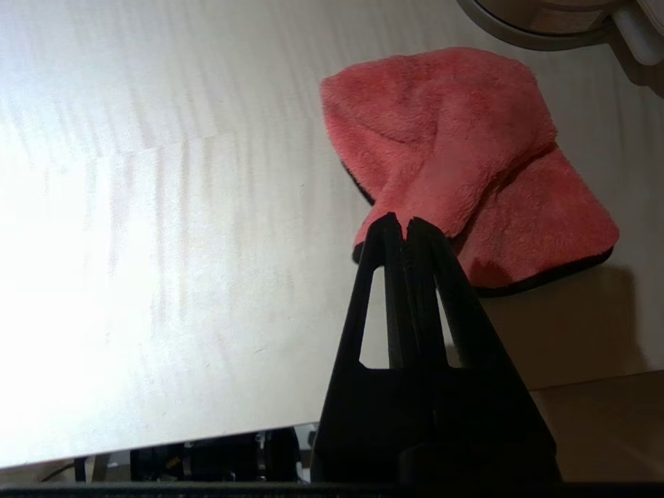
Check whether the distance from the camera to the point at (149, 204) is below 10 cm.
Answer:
No.
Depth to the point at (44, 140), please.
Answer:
About 32.9 cm.
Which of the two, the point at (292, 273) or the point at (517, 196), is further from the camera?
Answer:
The point at (292, 273).
